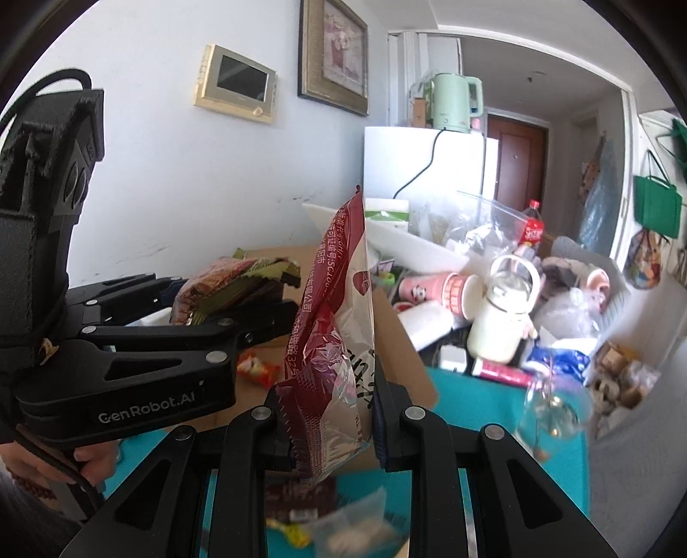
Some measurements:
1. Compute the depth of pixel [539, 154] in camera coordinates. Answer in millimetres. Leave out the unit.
2445
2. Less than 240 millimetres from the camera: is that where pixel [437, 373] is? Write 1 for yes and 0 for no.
0
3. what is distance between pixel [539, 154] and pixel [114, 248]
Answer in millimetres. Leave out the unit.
4169
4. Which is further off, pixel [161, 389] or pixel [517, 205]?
pixel [517, 205]
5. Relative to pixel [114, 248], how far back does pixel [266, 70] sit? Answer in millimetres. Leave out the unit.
133
